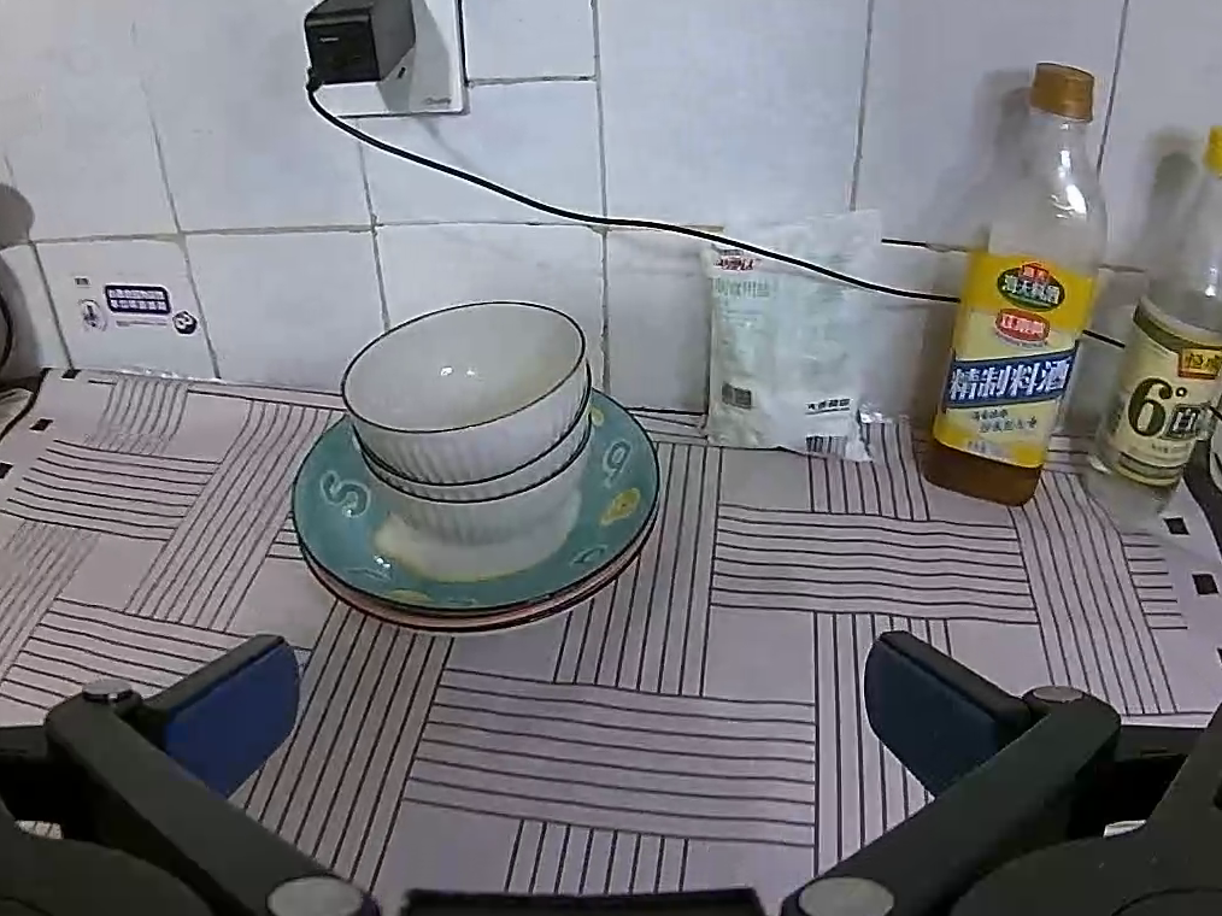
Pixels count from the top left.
The white bowl at (x=456, y=395): how wide? Report lengths in cm. Roughly is fine. Answer: 12
Is the plate at (x=341, y=510) nearer to the camera than the lid at (x=1064, y=90), or the other way round? Answer: lid
Looking at this photo, what's the depth of the white bowl at (x=456, y=395)? Report lengths in cm. Roughly is fine. Answer: 45
